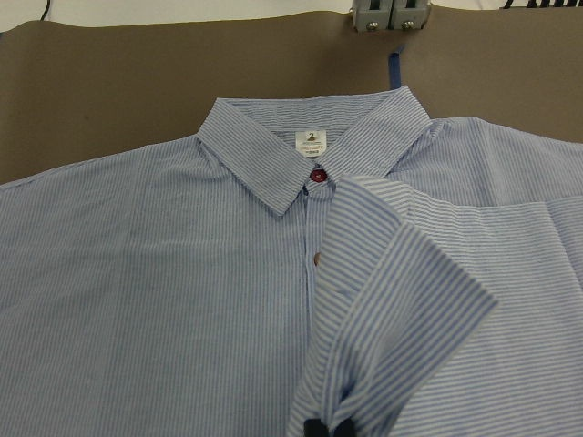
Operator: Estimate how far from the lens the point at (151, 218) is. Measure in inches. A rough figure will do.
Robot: 13 in
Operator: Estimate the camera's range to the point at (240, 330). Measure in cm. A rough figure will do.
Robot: 28 cm
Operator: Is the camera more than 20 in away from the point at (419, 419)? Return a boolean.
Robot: False
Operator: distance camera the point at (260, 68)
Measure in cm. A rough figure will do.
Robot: 39 cm
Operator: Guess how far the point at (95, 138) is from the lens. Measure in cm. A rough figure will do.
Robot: 36 cm
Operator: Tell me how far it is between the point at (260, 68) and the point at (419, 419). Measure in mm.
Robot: 312 mm
